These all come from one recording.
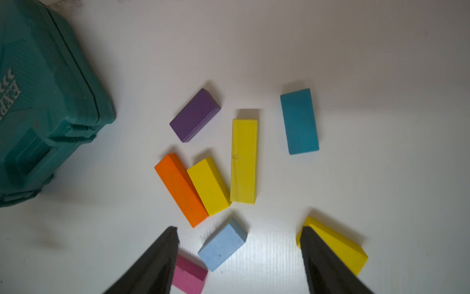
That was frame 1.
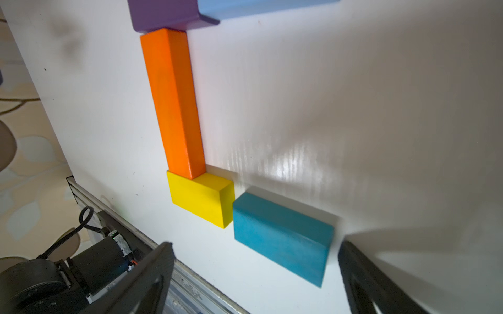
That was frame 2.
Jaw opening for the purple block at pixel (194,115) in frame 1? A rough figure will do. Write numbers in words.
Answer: Thirty-three millimetres
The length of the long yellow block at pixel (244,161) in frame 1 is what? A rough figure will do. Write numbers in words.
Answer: Ninety millimetres
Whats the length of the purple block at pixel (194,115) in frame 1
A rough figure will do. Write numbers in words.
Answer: Sixty-two millimetres
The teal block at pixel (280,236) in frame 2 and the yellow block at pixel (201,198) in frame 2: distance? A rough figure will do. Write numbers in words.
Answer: Sixty-three millimetres
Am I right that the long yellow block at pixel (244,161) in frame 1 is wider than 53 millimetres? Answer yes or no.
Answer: No
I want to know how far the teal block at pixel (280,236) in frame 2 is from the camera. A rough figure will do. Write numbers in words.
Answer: Ninety-six millimetres
